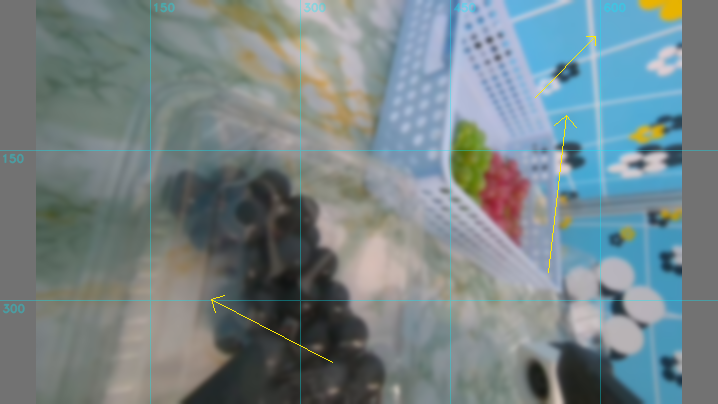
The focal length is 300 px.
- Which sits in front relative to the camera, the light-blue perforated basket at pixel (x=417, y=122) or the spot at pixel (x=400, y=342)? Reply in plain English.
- The light-blue perforated basket at pixel (x=417, y=122) is the nearer one.
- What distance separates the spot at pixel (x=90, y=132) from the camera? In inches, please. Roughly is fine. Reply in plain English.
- I'd say 5 in.
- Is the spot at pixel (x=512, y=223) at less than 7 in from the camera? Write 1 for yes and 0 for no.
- 0
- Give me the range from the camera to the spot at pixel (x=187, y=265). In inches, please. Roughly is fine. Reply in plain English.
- It's 6 in away.
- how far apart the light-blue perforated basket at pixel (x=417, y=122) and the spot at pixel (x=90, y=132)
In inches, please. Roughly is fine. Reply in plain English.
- approx 7 in
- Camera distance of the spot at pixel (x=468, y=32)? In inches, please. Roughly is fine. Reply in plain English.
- Maybe 14 in.
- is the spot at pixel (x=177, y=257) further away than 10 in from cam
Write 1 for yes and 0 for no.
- 0
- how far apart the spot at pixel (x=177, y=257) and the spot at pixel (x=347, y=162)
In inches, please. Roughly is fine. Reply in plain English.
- Close to 5 in.
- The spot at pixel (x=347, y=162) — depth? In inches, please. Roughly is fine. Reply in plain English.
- The spot at pixel (x=347, y=162) sits about 9 in away.
